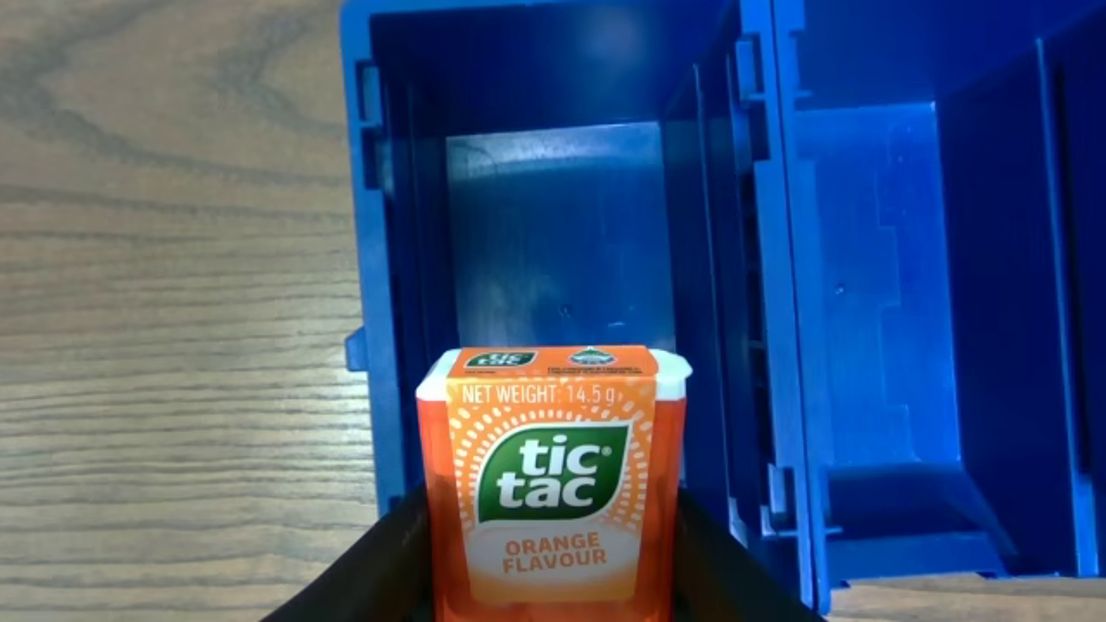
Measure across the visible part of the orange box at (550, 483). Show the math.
Physical size ≈ 3.6 cm
Edge pixels: (427, 483), (676, 483)
Size in the image = 676 - 427 = 249 px
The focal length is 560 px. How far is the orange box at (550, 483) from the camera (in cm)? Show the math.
Depth = focal length * physical size / size in the image = 560 * 3.6 / 249 = 8.1 cm
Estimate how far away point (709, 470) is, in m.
0.17
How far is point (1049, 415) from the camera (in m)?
0.17
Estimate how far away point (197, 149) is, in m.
0.21
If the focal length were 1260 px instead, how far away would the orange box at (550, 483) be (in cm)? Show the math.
Depth = focal length * physical size / size in the image = 1260 * 3.6 / 249 = 18.2 cm
